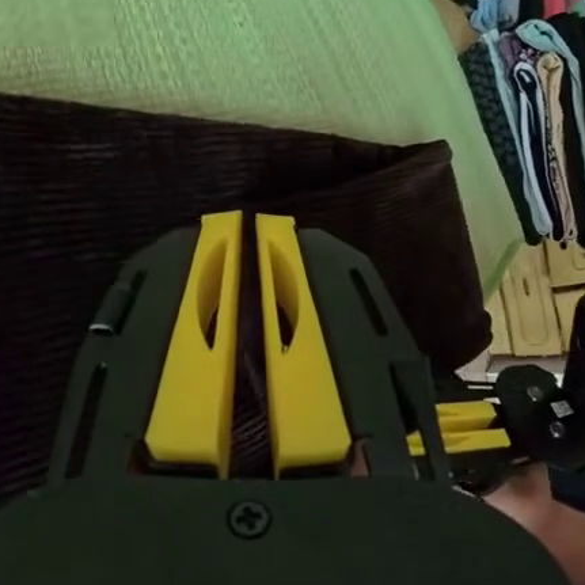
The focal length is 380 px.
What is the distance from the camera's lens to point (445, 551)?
0.050 meters

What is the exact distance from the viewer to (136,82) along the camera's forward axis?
0.697 feet

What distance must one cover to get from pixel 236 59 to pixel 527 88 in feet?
1.890

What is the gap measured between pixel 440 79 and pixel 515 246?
32.5 cm

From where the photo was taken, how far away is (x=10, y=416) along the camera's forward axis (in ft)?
0.464

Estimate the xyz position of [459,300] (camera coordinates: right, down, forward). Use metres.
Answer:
(0.157, 0.011, 0.345)

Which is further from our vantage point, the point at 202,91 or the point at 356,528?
the point at 202,91

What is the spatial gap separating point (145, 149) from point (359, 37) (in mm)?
350

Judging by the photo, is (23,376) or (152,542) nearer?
(152,542)

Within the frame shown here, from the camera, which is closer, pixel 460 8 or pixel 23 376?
pixel 23 376

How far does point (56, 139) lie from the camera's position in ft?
0.510

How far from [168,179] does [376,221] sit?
16.2 centimetres

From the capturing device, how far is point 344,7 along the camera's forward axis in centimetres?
38.5

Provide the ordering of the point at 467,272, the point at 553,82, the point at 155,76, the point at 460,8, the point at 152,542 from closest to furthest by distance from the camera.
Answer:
the point at 152,542, the point at 155,76, the point at 467,272, the point at 553,82, the point at 460,8

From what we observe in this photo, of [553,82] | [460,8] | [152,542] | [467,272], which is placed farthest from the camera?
[460,8]

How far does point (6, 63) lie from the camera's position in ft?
0.510

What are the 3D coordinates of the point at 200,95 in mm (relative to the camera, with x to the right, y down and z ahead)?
(-65, -141, 245)

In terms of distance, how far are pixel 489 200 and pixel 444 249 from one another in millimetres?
317

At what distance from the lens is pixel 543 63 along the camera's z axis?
0.502m

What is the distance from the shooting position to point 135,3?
0.689 ft

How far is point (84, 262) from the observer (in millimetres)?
171

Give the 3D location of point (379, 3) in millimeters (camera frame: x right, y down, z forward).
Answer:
(140, -412, 449)

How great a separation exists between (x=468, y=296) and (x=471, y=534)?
1.099 ft
